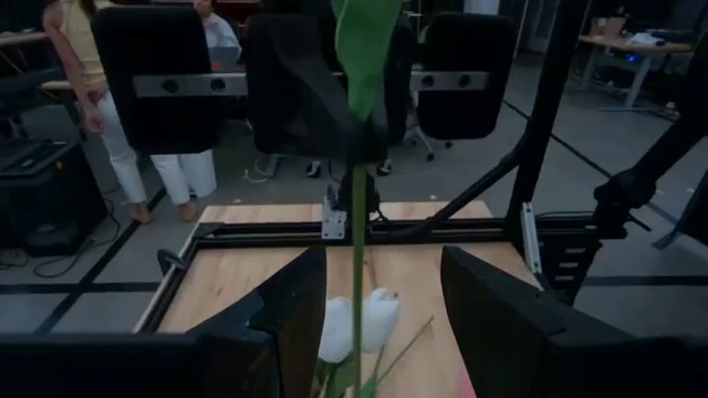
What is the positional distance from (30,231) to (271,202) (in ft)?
4.450

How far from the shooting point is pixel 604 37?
4.942m

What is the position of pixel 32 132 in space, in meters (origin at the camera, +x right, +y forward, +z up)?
(-2.817, 3.082, 0.611)

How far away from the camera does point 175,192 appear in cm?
228.6

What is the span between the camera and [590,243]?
2.784 feet

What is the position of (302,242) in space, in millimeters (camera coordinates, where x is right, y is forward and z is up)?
(-122, 816, -92)

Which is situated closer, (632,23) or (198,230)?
(198,230)

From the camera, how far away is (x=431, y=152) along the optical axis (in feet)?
10.986

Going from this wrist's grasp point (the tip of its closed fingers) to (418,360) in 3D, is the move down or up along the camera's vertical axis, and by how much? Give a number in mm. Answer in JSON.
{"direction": "down", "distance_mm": 234}

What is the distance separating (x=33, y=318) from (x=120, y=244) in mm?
560

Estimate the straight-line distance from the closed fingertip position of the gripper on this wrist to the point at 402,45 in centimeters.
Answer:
10.7

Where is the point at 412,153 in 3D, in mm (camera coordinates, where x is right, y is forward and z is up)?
(526, 3390, 464)

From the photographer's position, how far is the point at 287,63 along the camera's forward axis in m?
0.145

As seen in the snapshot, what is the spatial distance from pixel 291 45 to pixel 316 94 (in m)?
0.038

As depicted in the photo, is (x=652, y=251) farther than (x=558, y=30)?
Yes

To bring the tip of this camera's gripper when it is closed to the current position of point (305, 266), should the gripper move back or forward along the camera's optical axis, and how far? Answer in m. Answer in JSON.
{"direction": "back", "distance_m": 0.022}

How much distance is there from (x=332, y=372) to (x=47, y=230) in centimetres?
246.9

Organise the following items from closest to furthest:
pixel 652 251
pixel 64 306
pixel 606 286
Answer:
pixel 64 306
pixel 606 286
pixel 652 251

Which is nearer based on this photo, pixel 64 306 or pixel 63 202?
pixel 64 306

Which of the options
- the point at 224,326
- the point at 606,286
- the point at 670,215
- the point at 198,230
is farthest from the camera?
the point at 670,215

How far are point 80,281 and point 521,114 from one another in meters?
4.361

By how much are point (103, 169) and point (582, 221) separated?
3.349 m

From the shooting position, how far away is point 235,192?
2.654 meters

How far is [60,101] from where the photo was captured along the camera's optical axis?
3.151 metres

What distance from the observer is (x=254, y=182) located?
277.6cm

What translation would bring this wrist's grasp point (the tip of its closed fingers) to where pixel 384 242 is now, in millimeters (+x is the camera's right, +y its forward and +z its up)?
(54, 716, -74)

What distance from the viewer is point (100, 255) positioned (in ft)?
6.639
